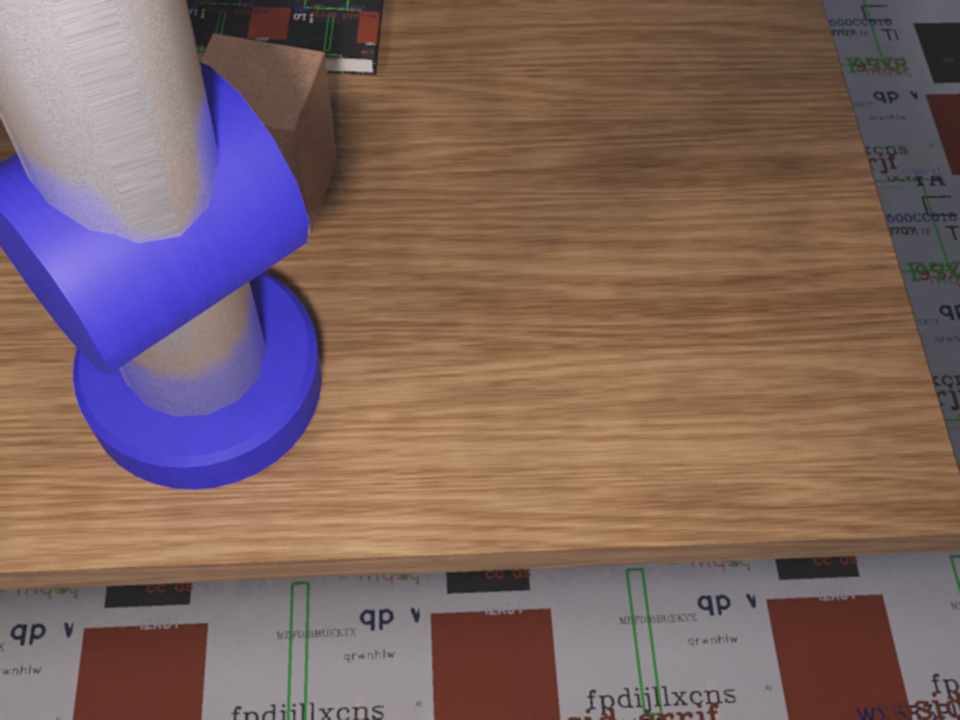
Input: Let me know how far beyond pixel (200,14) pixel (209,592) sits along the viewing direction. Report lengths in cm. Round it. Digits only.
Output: 46
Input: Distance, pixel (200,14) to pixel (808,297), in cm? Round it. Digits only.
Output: 43
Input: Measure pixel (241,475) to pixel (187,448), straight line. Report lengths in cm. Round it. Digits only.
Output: 3
